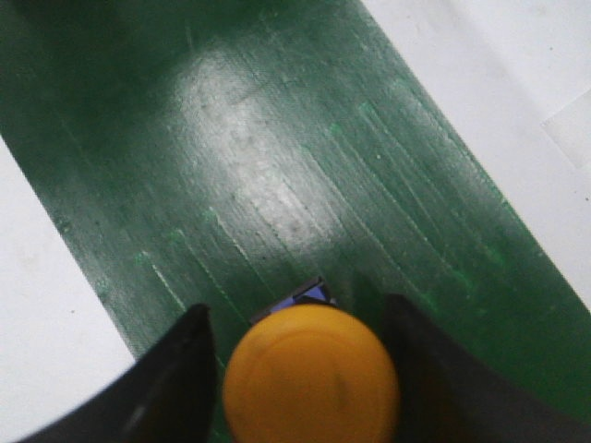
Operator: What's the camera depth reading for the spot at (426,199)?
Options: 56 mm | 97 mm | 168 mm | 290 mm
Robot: 168 mm
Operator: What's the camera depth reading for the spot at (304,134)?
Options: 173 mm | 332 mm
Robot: 173 mm
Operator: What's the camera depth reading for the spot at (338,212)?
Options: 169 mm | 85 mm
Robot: 169 mm
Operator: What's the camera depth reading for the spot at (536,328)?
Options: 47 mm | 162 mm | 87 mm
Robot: 162 mm
